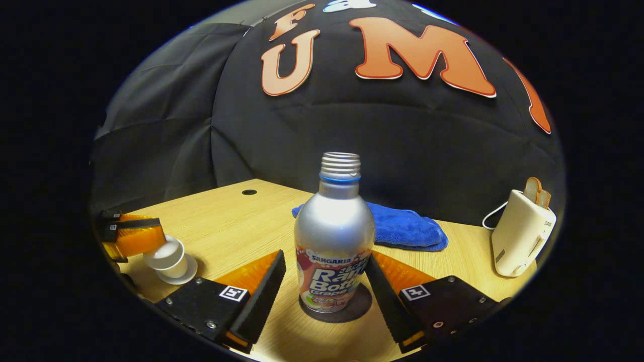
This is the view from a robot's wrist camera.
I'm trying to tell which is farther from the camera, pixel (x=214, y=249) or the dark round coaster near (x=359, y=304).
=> Pixel (x=214, y=249)
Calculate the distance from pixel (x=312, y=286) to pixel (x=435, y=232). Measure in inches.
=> 9.9in
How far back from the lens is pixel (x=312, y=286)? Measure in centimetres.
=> 10.7cm
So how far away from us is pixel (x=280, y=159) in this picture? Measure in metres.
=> 0.524m
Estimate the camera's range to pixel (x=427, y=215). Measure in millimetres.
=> 344mm
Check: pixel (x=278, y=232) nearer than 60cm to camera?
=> Yes
